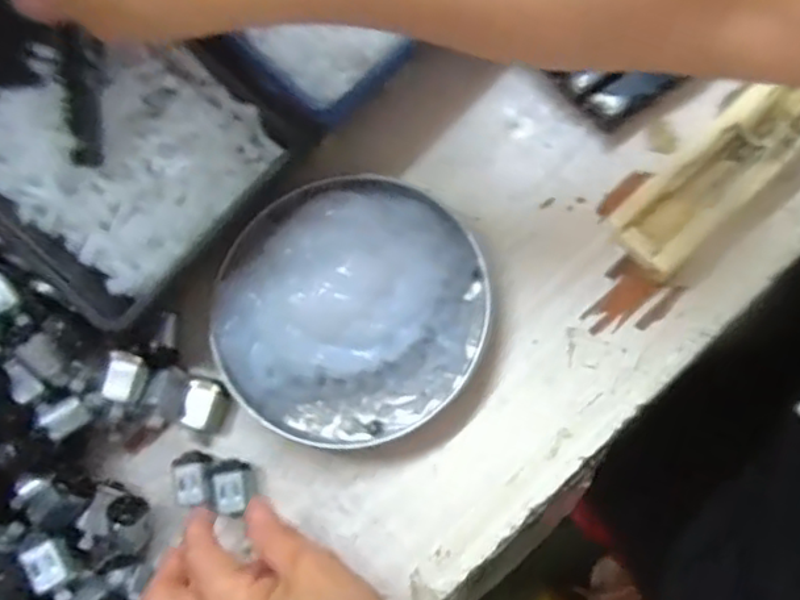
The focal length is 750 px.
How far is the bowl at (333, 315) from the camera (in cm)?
39.9
